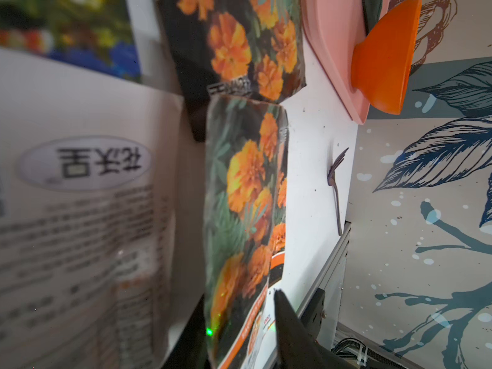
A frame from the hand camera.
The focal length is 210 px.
Along the direction of approach, how far does the pink tray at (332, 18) lie ahead of the tips? Tell me briefly.
About 16 cm.

How far across, left or right, is the fork from the jaws? Answer in a sentence.
It's 12 cm to the right.

How far away along the pointing direction is the fork from the gripper fingertips? Tell me briefly.
Around 18 cm forward.

Where is the pink tray vertically relative to where my hand is pointing, in the wrist camera image? Answer in a sentence.
Move 12 cm up.

So is the pink tray left of the fingers, or right of them? Tell me briefly.
From what I can see, right.

